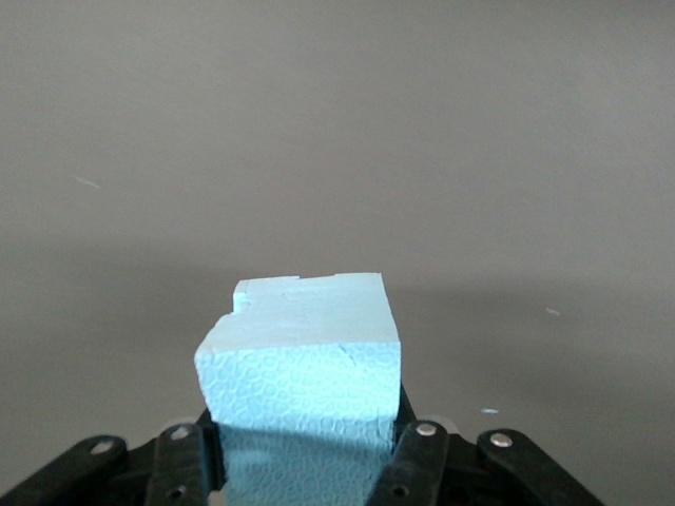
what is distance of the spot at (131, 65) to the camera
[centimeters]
I'd estimate 33.3 centimeters.
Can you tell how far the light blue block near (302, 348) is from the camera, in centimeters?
Looks like 11.5 centimeters.
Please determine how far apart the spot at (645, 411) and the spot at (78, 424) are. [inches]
It comes to 21.3 inches.
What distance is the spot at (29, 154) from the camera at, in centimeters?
That's 35.3 centimeters.
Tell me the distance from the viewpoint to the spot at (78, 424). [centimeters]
The camera is 40.5 centimeters from the spot at (78, 424).
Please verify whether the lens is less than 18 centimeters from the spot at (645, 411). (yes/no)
No.
